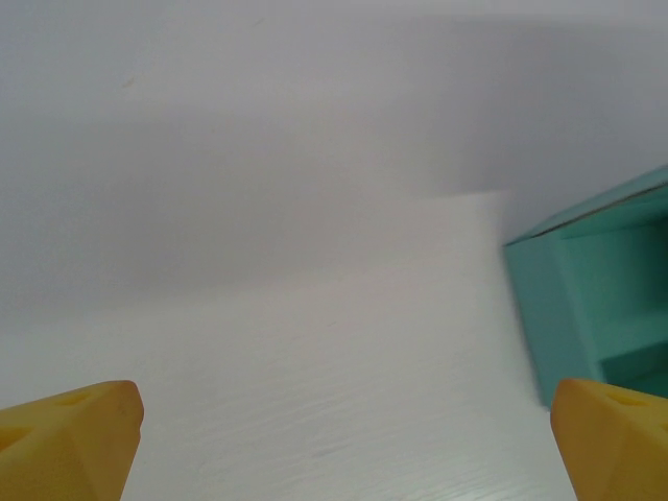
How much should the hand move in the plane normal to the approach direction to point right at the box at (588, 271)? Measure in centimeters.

right by 17.5 centimeters, down by 6.6 centimeters

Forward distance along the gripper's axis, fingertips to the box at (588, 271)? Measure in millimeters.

about 182 millimeters

